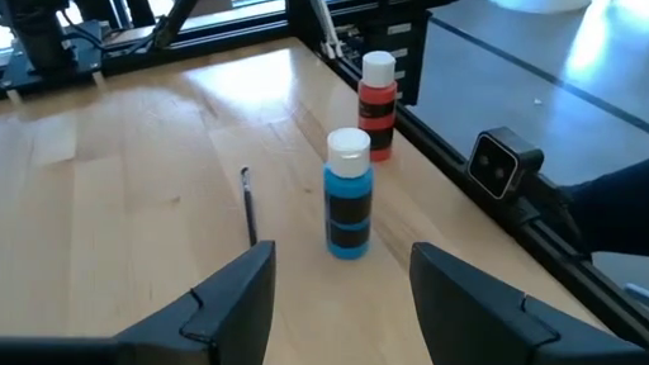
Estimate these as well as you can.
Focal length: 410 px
The camera depth at the blue bottle at [347, 197] is 272 mm.
The camera depth at pixel [360, 183] is 268 mm.
The camera depth at pixel [538, 107] is 1982 mm.
The camera depth at pixel [404, 10] is 695 mm.
The camera depth at the table at [148, 146] is 434 mm.
The camera depth at pixel [389, 208] is 354 mm.
Of pixel [624, 48] and pixel [169, 211], the one in front from the camera's view is pixel [169, 211].
